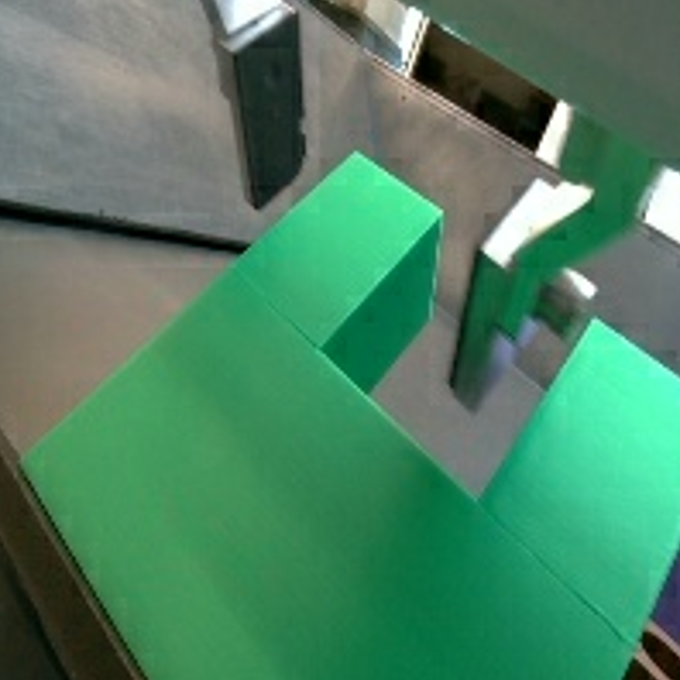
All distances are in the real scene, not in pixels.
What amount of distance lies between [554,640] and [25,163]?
0.276 meters

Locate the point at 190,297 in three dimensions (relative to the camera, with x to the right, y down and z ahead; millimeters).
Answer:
(-81, -17, 290)

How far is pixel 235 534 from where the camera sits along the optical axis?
9.6 centimetres

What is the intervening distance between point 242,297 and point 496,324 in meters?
0.057

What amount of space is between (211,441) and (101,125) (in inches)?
9.79

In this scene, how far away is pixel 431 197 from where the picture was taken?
59.3 cm

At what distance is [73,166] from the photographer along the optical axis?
0.283 metres

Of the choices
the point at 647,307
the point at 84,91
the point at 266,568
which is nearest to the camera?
the point at 266,568

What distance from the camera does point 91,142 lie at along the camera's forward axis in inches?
11.62

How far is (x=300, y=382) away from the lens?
0.368ft

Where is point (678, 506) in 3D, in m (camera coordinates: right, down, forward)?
(0.063, 0.023, 0.099)

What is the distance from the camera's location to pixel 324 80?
1.777ft

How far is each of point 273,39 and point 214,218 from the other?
0.781 feet

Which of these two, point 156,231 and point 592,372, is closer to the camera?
point 592,372

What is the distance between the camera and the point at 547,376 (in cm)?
52.8

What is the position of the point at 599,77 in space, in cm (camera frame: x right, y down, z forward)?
(3.3, -2.5, 6.8)

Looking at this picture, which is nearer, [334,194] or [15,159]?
[334,194]

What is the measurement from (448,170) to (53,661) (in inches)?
21.41

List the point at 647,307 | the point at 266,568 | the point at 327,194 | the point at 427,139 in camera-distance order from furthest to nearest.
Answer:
1. the point at 427,139
2. the point at 647,307
3. the point at 327,194
4. the point at 266,568

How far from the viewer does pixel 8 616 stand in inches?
4.44

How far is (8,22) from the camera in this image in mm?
271

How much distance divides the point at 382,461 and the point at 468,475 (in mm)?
198

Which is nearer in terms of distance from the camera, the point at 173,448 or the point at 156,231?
the point at 173,448
